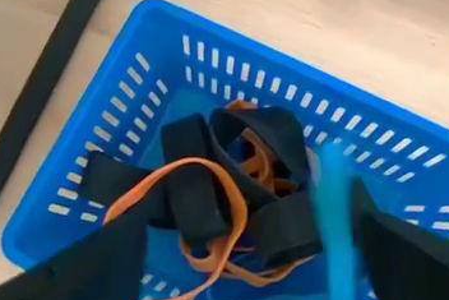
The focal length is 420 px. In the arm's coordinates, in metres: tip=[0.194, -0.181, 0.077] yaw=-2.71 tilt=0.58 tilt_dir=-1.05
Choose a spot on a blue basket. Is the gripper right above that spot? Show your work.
Blue basket: at (183, 67)
Going straight down, the gripper lands at: (254, 234)
Offset right in the image ≈ -0.032 m
Offset up in the image ≈ 0.079 m
Image right, in the arm's axes = (cos(yaw), sin(yaw)) = (cos(-2.71), sin(-2.71)) = (-0.908, -0.418)
Image up, in the arm's axes = (-sin(yaw), cos(yaw)) = (0.418, -0.908)
Move = offset right × image right + offset up × image up = -0.032 × (-0.908, -0.418) + 0.079 × (0.418, -0.908) = (0.062, -0.058) m
Target = tip + move = (0.194, -0.181) + (0.062, -0.058) = (0.256, -0.239) m
Distance to move = √(0.062² + (-0.058)²) = 0.085 m
Lined up (within 0.02 m)? 0.085 ≥ 0.02, so no
